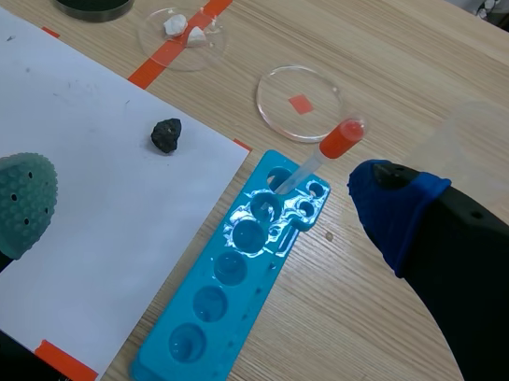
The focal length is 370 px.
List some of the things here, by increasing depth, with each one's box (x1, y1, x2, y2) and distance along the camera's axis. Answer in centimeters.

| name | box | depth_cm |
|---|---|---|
| test tube | [276, 115, 367, 194] | 15.9 |
| black rock | [151, 119, 182, 153] | 29.2 |
| clear glass petri dish | [256, 64, 348, 143] | 35.4 |
| white stone | [163, 14, 187, 36] | 35.8 |
| white stone | [186, 26, 206, 47] | 36.0 |
| clear glass petri dish | [137, 7, 227, 71] | 36.1 |

